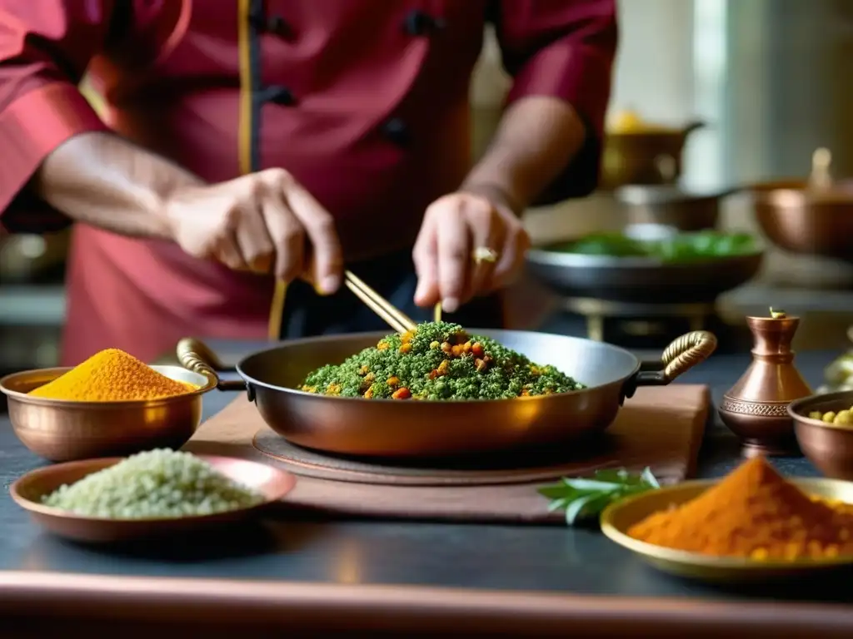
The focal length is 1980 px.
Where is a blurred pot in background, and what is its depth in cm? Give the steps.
Location: (671, 205)
Endpoints: (616, 198), (719, 210)
Span in pixels = √((719 - 616)² + (210 - 198)²) = 104 px
Physical span ≈ 14.6 cm
Depth = focal length · physical span / span in pixels = 1980 · 14.6 / 104 = 278.0 cm
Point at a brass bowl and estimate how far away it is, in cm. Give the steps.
Location: (140, 527)
Endpoints: (17, 503), (293, 486)
Span in pixels = √((293 - 17)² + (503 - 486)²) = 277 px
Physical span ≈ 17.6 cm
Depth = focal length · physical span / span in pixels = 1980 · 17.6 / 277 = 125.8 cm
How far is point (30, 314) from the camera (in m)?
3.26
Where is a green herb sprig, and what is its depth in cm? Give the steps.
Location: (596, 492)
Endpoints: (548, 505), (655, 478)
Span in pixels = √((655 - 548)² + (505 - 478)²) = 110 px
Physical span ≈ 7.1 cm
Depth = focal length · physical span / span in pixels = 1980 · 7.1 / 110 = 127.8 cm
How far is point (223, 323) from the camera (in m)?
2.08
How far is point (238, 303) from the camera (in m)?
2.07
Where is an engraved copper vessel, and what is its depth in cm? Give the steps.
Location: (767, 389)
Endpoints: (758, 454), (777, 313)
Span in pixels = √((777 - 758)² + (454 - 313)²) = 142 px
Physical span ≈ 10.5 cm
Depth = focal length · physical span / span in pixels = 1980 · 10.5 / 142 = 146.4 cm
